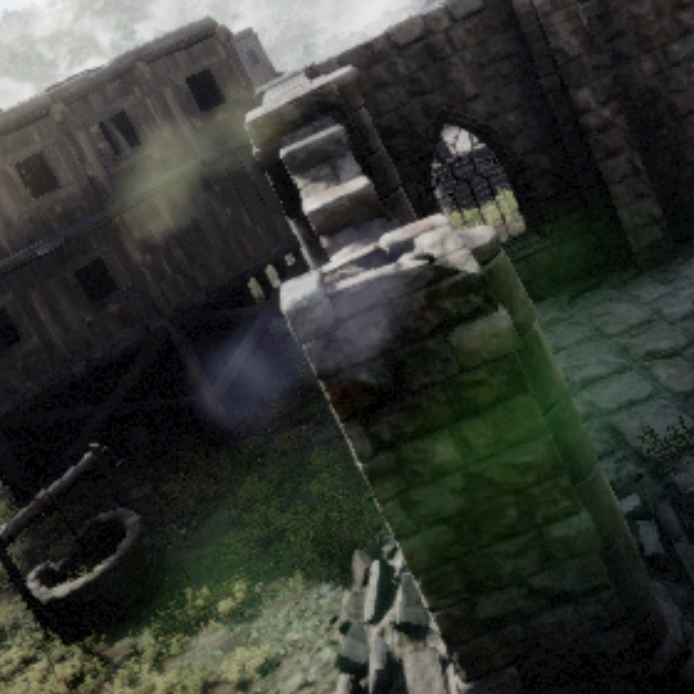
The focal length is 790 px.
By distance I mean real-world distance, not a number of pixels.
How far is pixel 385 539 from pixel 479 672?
16.7 feet

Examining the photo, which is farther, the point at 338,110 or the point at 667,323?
the point at 667,323

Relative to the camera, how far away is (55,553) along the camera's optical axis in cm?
1485

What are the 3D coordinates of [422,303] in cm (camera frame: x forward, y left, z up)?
(540, -48, 32)

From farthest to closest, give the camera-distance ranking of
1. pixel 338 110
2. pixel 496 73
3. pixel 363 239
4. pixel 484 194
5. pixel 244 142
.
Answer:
pixel 484 194, pixel 244 142, pixel 496 73, pixel 338 110, pixel 363 239

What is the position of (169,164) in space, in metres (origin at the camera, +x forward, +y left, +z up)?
(18.06, 4.22, 4.35)

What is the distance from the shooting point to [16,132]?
1642cm

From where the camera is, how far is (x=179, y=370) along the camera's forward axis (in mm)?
21028

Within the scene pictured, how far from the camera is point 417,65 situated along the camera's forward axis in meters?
14.6

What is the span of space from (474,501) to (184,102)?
14.6m

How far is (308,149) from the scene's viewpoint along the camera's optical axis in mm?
9424

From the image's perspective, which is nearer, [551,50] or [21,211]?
[551,50]

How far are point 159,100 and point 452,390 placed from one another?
1443 centimetres

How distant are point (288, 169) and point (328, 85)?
1.33 m

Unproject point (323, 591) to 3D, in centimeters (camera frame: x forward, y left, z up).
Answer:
(1124, 39, -317)

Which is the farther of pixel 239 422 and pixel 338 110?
pixel 239 422

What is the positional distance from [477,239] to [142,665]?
7625 mm

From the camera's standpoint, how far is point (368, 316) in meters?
5.39

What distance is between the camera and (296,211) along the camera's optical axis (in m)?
10.5

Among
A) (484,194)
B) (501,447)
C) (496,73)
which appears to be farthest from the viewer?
(484,194)

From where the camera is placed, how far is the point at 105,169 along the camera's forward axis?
57.1 ft

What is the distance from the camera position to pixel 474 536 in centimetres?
608

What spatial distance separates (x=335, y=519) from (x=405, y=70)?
816cm
